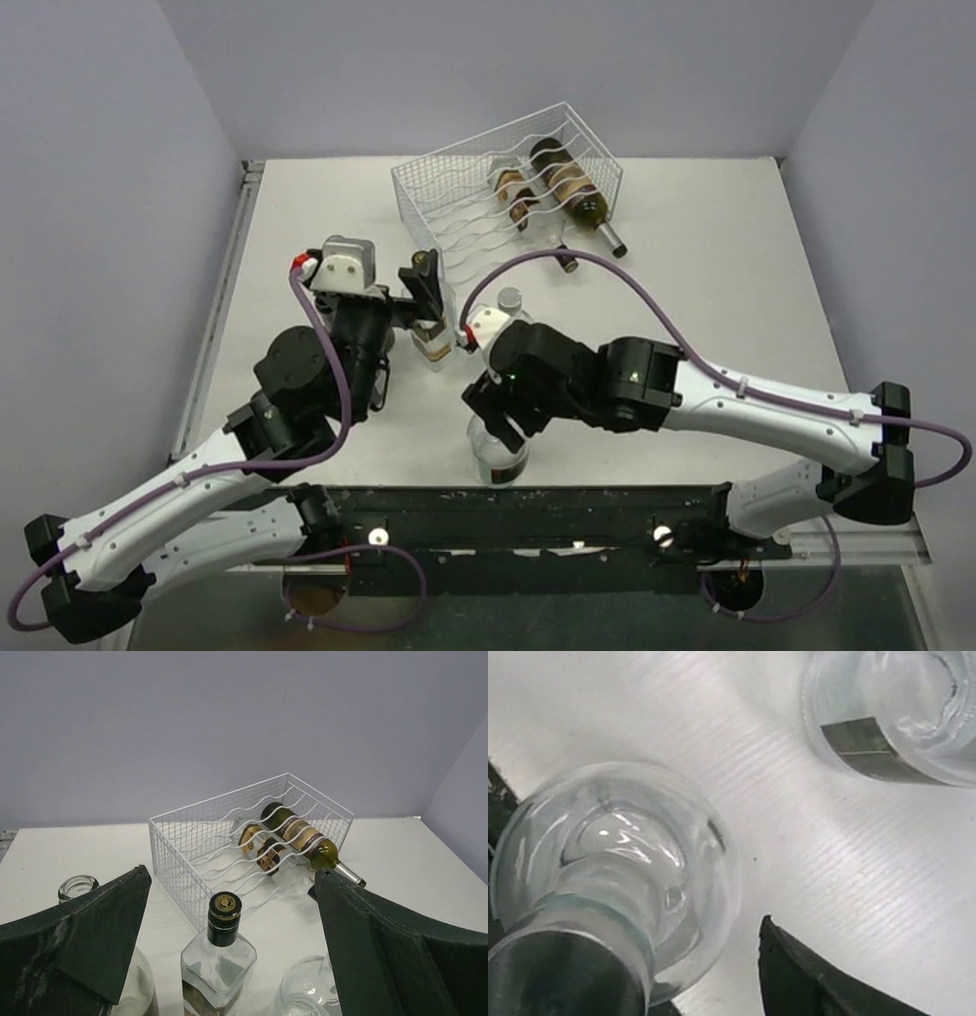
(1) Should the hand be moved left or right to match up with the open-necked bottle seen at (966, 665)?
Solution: Easy: right.
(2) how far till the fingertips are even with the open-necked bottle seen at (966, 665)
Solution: Still 8.0 cm.
